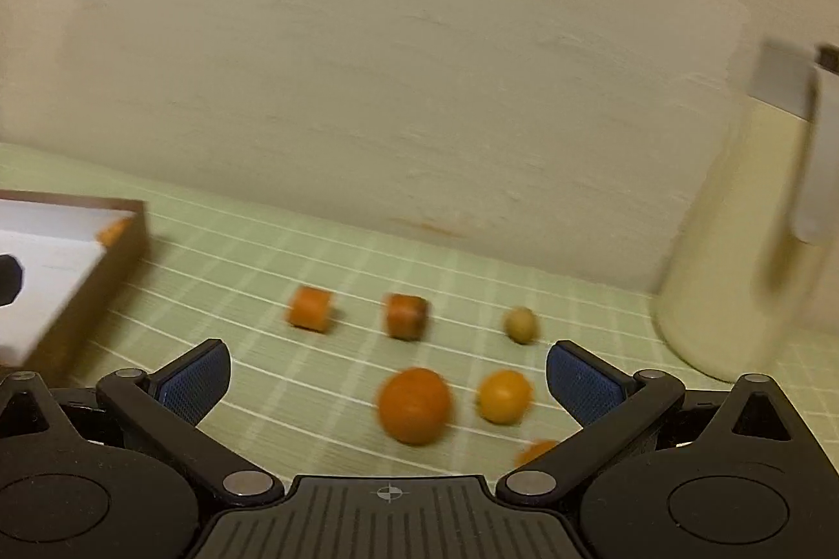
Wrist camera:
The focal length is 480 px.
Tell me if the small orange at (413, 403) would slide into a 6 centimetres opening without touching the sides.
Yes
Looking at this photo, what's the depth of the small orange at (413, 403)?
About 246 millimetres
